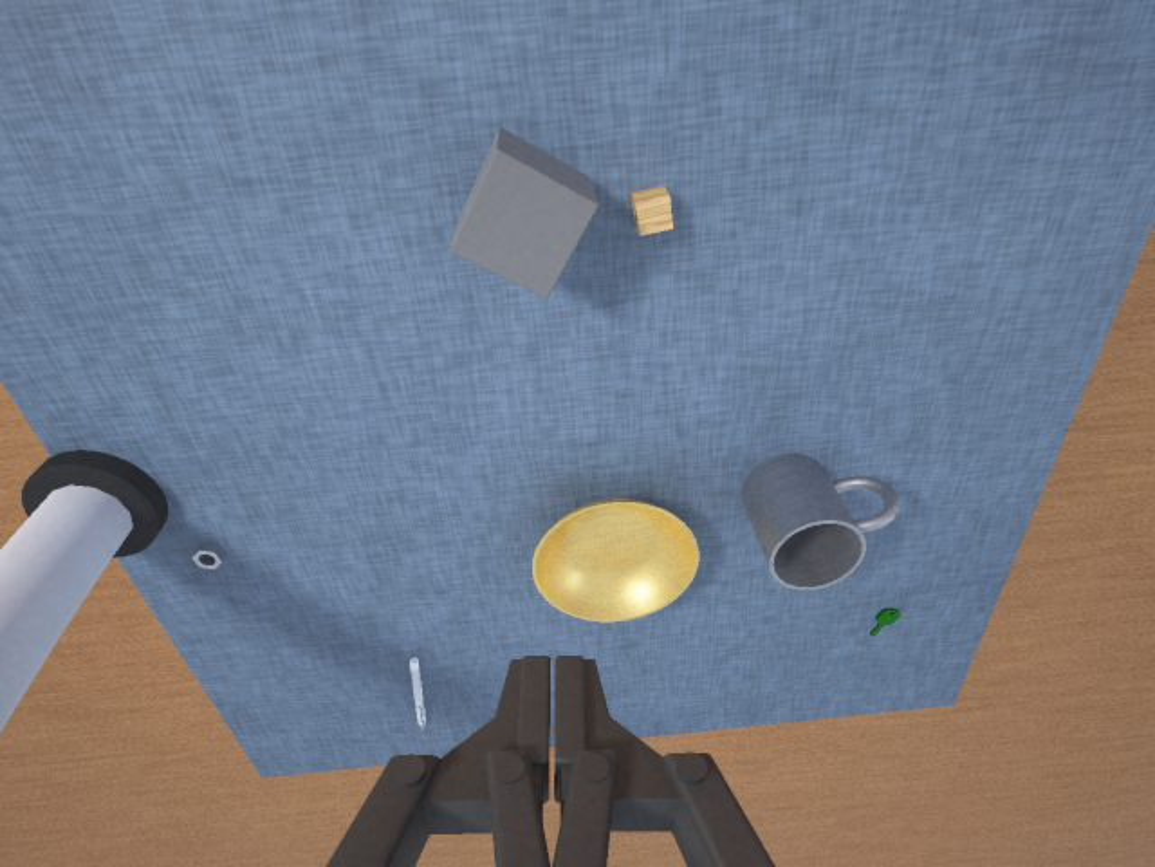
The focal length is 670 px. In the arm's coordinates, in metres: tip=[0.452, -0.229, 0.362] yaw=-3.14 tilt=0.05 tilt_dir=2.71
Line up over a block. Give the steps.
Block: pixel (524, 214)
Going straight down, the gripper lands at: (534, 222)
Offset right in the image ≈ -0.005 m
Offset up in the image ≈ 0.004 m
Image right, in the arm's axes = (cos(yaw), sin(yaw)) = (cos(-3.14), sin(-3.14)) = (-1.000, -0.002)
Image up, in the arm's axes = (-sin(yaw), cos(yaw)) = (0.002, -1.000)
Move = offset right * image right + offset up * image up = -0.005 * (-1.000, -0.002) + 0.004 * (0.002, -1.000) = (0.005, -0.004) m
Goal = tip + move = (0.452, -0.229) + (0.005, -0.004) = (0.457, -0.233) m
Distance to move = sqrt(0.005^2 + (-0.004)^2) = 0.006 m
Lined up already (within 0.02 m)? 0.006 < 0.02, so yes
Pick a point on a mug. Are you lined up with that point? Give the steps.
Mug: pixel (805, 501)
Going straight down, the gripper lands at: (534, 222)
Offset right in the image ≈ 0.191 m
Offset up in the image ≈ -0.198 m
Image right, in the arm's axes = (cos(yaw), sin(yaw)) = (cos(-3.14), sin(-3.14)) = (-1.000, -0.002)
Image up, in the arm's axes = (-sin(yaw), cos(yaw)) = (0.002, -1.000)
Move = offset right * image right + offset up * image up = 0.191 * (-1.000, -0.002) + (-0.198) * (0.002, -1.000) = (-0.191, 0.198) m
Goal = tip + move = (0.452, -0.229) + (-0.191, 0.198) = (0.261, -0.031) m
Distance to move = sqrt((-0.191)^2 + 0.198^2) = 0.275 m
Lined up (within 0.02 m)? 0.275 >= 0.02, so no
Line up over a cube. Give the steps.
Cube: pixel (652, 210)
Going straight down, the gripper lands at: (534, 222)
Offset right in the image ≈ 0.068 m
Offset up in the image ≈ -0.005 m
Image right, in the arm's axes = (cos(yaw), sin(yaw)) = (cos(-3.14), sin(-3.14)) = (-1.000, -0.002)
Image up, in the arm's axes = (-sin(yaw), cos(yaw)) = (0.002, -1.000)
Move = offset right * image right + offset up * image up = 0.068 * (-1.000, -0.002) + (-0.005) * (0.002, -1.000) = (-0.068, 0.005) m
Goal = tip + move = (0.452, -0.229) + (-0.068, 0.005) = (0.384, -0.224) m
Distance to move = sqrt((-0.068)^2 + 0.005^2) = 0.068 m
Lined up already (within 0.02 m)? 0.068 >= 0.02, so no
